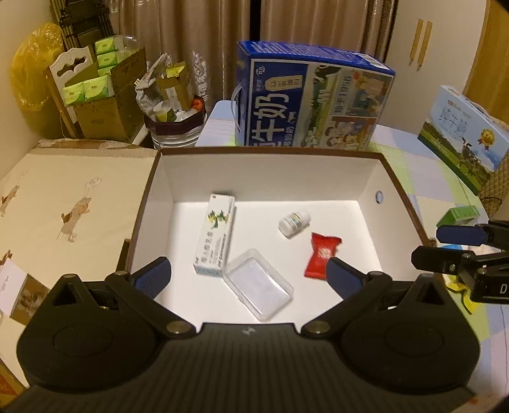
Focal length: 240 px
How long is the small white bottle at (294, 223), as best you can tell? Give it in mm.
approx. 52 mm
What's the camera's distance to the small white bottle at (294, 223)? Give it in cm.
approx. 35.0 cm
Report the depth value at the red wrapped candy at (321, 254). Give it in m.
approx. 0.319 m
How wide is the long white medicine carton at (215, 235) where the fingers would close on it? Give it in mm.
approx. 42 mm
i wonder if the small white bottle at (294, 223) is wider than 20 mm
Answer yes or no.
yes
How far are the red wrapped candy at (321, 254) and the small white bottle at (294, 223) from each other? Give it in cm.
approx. 6.3 cm
